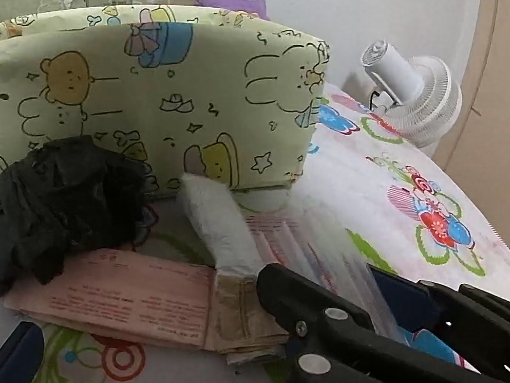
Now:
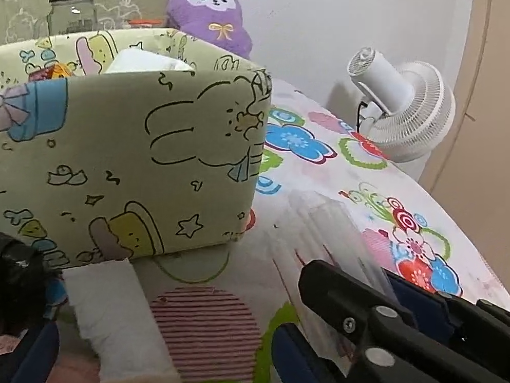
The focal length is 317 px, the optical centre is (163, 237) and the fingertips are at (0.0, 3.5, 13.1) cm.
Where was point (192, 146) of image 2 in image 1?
[274, 92]
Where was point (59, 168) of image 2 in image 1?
[172, 96]
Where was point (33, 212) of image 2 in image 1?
[141, 134]
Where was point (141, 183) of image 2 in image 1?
[234, 117]
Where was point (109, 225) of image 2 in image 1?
[201, 153]
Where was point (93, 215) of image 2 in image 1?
[190, 142]
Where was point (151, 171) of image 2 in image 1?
[242, 108]
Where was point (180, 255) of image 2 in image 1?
[248, 191]
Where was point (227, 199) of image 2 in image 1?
[292, 141]
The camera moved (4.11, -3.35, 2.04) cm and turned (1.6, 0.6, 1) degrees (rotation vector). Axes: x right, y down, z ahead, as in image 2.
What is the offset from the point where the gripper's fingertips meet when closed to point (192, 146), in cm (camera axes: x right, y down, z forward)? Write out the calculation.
Match in image 1: (274, 92)
Lens distortion: too large to triangulate
Estimated depth ≈ 12.2 cm
Right of the camera = (x - centre x) · depth / focal length = (192 - 163) · 12.2 / 317 = 1.1 cm
Down from the camera = (y - centre y) · depth / focal length = (146 - 237) · 12.2 / 317 = -3.5 cm
Offset = (right, down, depth) - fingertips = (1.1, -3.5, 12.2) - (0.0, 3.5, 13.1) = (1.1, -7.0, -0.9) cm
Between the fingers? no
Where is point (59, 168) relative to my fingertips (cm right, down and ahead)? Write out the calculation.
Match in image 1: (172, 96)
Lens distortion: small
With the camera's turn undone = (172, 96) rotated by (-1.6, -0.6, -1) degrees = (166, 106)
Shift in x = 166 - 59 = 107 px
Pixels from centre = 166 - 163 = 3 px
Depth = (focal length · move right - pixels from centre · move ahead) / shift = (317 · 4.11 - 3 · 2.04) / 107 = (1302.87 - 6.12) / 107 = 1296.75 / 107 = 12.1 cm
Right of the camera ≈ -4.2 cm
Down from the camera ≈ -2.8 cm
Offset = (right, down, depth) - fingertips = (-4.2, -2.8, 12.1) - (0.0, 3.5, 13.1) = (-4.2, -6.3, -1.0) cm
Between the fingers? no
